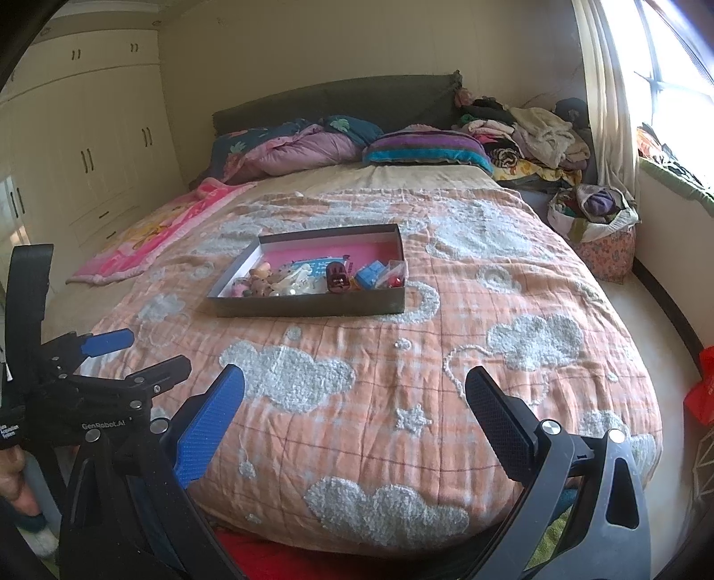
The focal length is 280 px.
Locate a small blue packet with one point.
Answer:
[371, 274]

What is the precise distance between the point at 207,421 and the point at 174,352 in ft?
1.159

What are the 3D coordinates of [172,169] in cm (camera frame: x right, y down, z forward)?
(-203.1, -136.3, 231.9)

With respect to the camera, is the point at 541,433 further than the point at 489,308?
No

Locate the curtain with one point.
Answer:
(607, 104)

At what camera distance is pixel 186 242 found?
0.746 m

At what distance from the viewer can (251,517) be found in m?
0.205

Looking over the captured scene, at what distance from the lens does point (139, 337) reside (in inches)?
15.12

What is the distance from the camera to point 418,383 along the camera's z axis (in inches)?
10.77

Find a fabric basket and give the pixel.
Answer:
[598, 231]

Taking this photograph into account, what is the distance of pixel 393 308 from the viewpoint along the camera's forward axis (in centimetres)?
36.4

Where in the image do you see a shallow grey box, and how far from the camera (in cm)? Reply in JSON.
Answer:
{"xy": [313, 305], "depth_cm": 37.1}

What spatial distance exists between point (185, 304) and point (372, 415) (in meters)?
0.403

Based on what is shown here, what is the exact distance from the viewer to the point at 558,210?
3.851 feet

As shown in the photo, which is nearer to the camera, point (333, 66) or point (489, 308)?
point (489, 308)

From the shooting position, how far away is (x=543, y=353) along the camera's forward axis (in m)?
0.273

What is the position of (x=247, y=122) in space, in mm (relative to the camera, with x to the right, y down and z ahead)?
(-950, -1509, 1957)

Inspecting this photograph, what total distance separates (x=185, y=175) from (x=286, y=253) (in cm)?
290.2

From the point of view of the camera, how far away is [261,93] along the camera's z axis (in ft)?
6.307

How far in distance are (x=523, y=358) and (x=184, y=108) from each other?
131.75 inches

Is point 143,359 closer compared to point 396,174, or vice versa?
point 143,359
